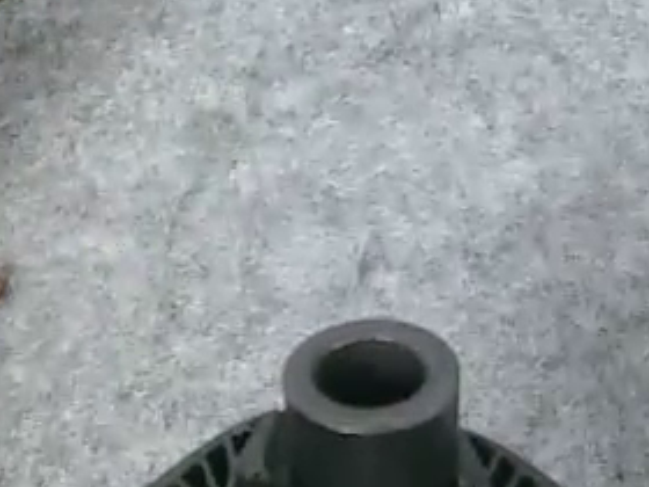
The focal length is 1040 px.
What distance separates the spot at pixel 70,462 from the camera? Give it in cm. Approximately 26.6 cm.
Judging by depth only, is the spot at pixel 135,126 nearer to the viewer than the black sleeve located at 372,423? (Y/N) N.
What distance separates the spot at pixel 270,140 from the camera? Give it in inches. Approximately 11.7 in.
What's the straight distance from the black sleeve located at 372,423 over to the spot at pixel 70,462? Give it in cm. Approximately 17.3 cm.
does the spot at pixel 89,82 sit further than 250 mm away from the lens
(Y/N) Y.
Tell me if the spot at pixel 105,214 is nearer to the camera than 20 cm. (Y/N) N.
